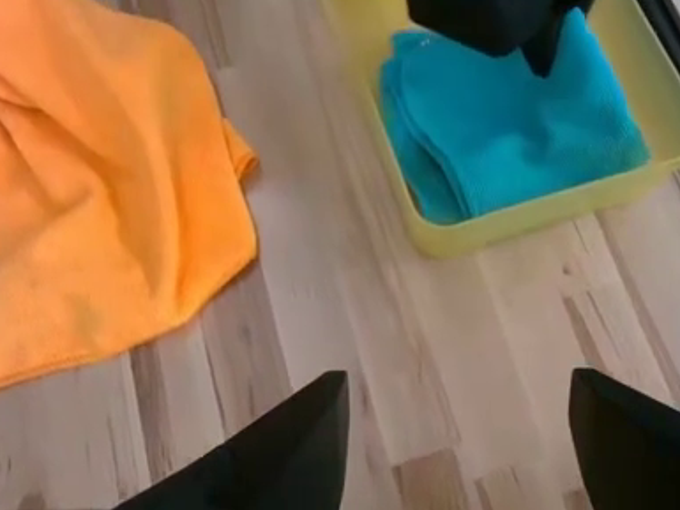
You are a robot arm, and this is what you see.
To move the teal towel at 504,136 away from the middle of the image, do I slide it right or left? Right.
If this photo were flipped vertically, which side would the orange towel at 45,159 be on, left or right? Left.
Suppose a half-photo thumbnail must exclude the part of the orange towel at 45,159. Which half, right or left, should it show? Right.
